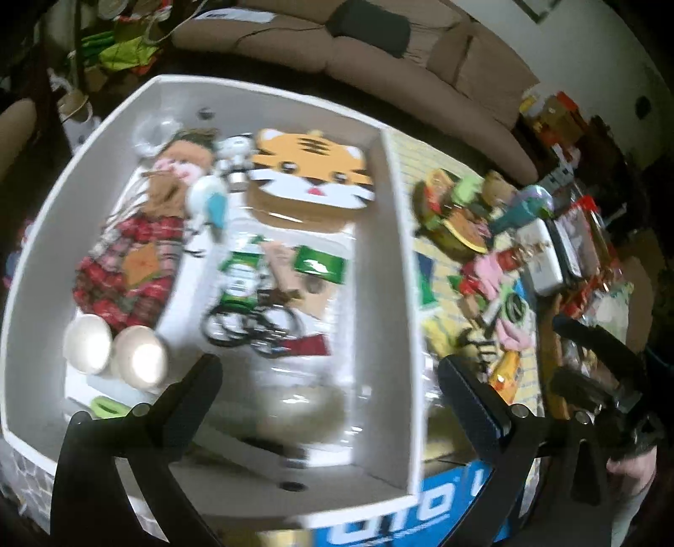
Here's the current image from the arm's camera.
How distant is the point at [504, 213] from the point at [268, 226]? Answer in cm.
The distance is about 41.1cm.
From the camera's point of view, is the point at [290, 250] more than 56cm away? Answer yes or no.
no
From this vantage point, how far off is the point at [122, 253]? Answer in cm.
Close to 18.9cm.
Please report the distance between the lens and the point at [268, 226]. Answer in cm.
It's roughly 28.5cm from the lens.
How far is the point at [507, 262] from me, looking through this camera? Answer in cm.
Depth: 41.7cm.
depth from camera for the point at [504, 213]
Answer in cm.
Maybe 39.2cm.
